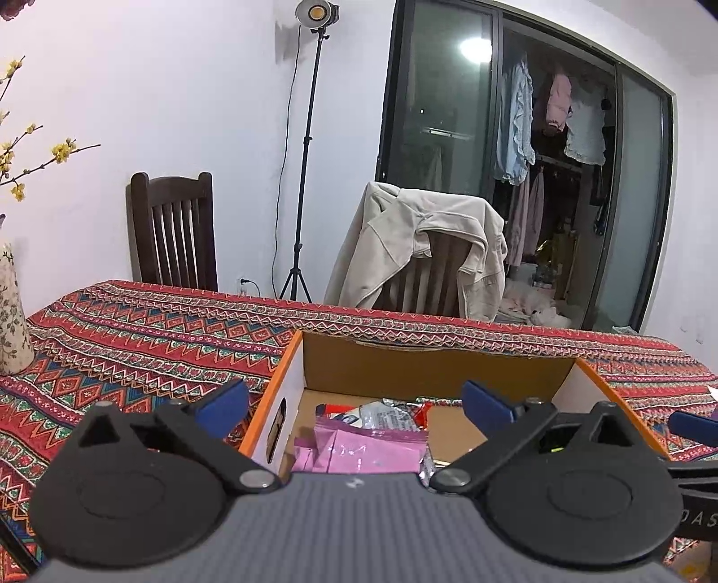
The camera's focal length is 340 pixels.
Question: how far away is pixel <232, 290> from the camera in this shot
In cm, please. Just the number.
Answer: 135.6

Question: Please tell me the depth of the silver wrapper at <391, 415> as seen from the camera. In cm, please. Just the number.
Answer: 24.5

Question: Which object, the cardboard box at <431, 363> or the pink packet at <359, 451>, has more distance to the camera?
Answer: cardboard box

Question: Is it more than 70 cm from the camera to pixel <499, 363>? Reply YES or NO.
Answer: NO.

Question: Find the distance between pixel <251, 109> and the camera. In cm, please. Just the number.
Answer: 121.2

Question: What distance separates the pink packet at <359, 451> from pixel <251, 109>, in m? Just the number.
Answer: 1.431

